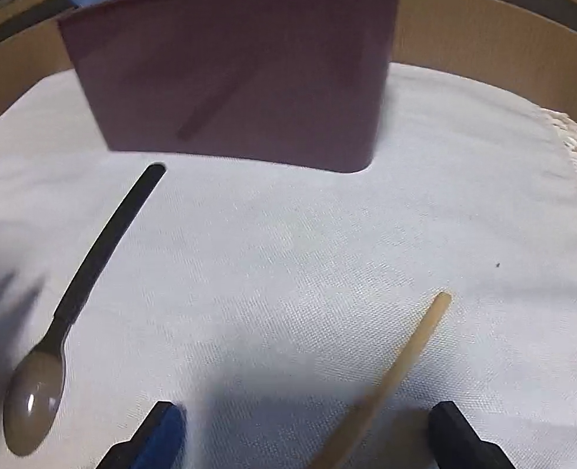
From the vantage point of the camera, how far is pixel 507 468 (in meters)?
0.062

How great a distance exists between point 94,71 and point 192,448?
0.663ft

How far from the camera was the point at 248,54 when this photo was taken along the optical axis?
0.152m

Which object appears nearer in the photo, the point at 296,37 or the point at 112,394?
the point at 112,394

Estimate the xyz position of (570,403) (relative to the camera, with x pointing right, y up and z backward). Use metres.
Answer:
(0.110, -0.059, -0.097)

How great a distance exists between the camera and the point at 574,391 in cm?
10.0

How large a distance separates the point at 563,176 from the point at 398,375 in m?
0.188

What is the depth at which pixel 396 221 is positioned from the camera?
16.5 centimetres

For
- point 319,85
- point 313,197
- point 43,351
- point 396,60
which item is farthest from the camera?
point 396,60

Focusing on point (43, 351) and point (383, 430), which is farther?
point (43, 351)

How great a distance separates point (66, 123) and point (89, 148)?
0.076 metres

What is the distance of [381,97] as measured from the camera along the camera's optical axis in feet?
0.541

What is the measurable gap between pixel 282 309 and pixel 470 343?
74mm

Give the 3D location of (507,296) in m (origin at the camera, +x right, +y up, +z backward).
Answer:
(0.093, -0.022, -0.133)

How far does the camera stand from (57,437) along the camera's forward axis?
10.2cm

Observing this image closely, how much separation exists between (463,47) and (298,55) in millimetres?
223

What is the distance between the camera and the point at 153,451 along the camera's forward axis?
8.0cm

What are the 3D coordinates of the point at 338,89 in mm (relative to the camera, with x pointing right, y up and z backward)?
(22, 67, -156)

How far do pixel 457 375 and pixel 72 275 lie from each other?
17.5cm

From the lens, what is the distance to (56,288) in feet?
0.491

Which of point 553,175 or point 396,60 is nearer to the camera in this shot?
point 553,175

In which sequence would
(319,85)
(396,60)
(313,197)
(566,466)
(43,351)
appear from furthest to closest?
(396,60)
(313,197)
(319,85)
(43,351)
(566,466)

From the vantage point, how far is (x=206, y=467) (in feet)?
0.317
